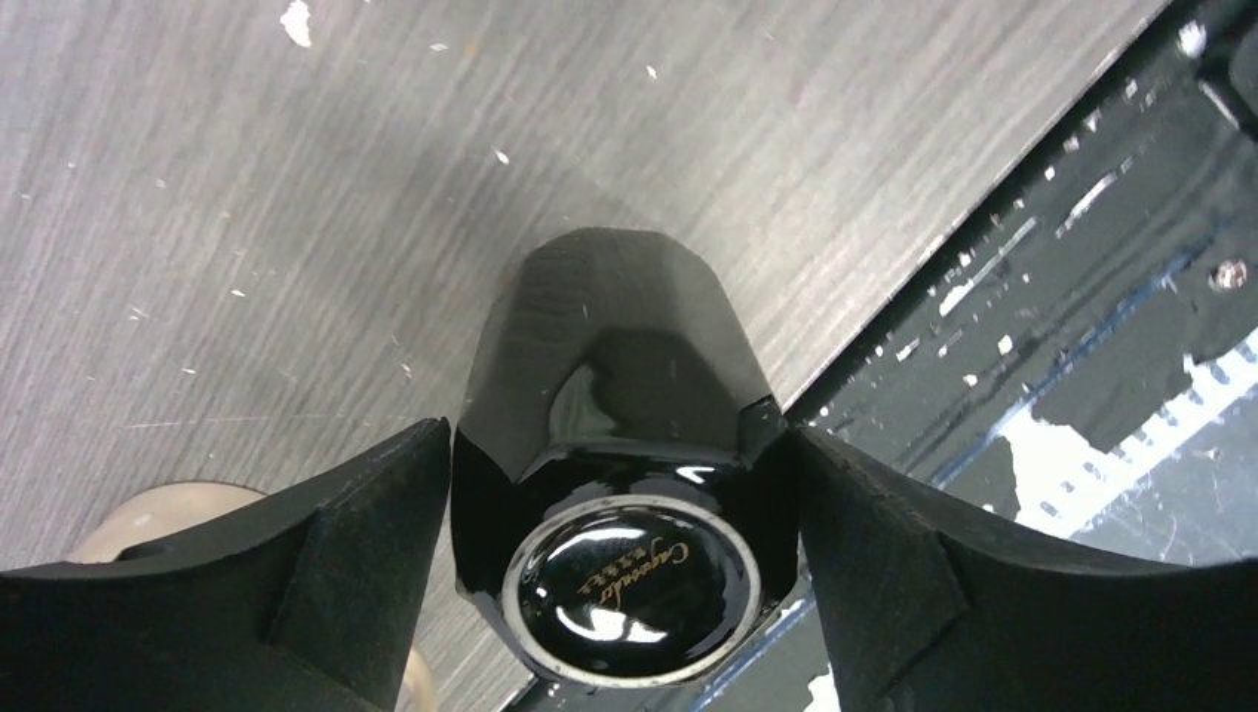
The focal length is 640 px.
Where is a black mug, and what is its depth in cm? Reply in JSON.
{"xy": [626, 519], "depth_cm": 10.9}
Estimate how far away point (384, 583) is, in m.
0.112
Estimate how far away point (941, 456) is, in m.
0.240
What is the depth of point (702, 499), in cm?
11.0
